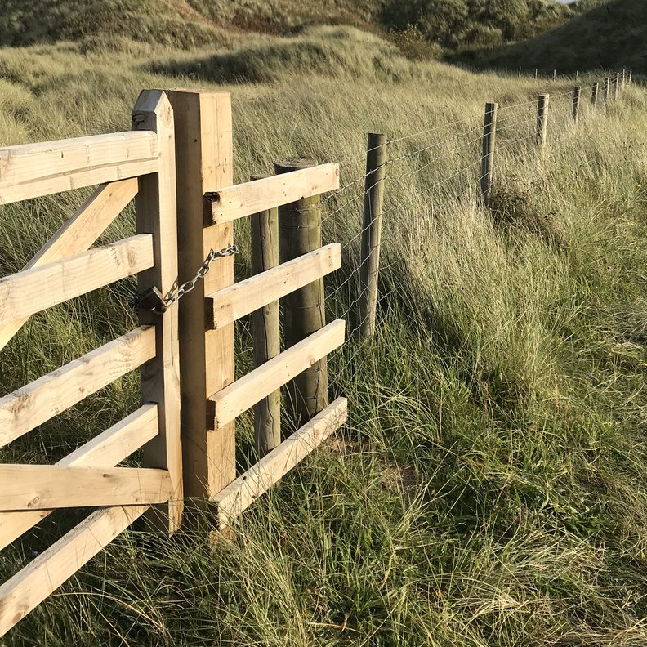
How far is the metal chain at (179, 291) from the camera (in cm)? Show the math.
Endpoints: (136, 309), (238, 250)
True size ≈ 38.3 cm
Size in the image = √((238 − 136)² + (309 − 250)²) = 118 px
Focal length ≈ 690 px
Depth = focal length × true size / size in the image = 690 × 38.3 / 118 = 224.0 cm
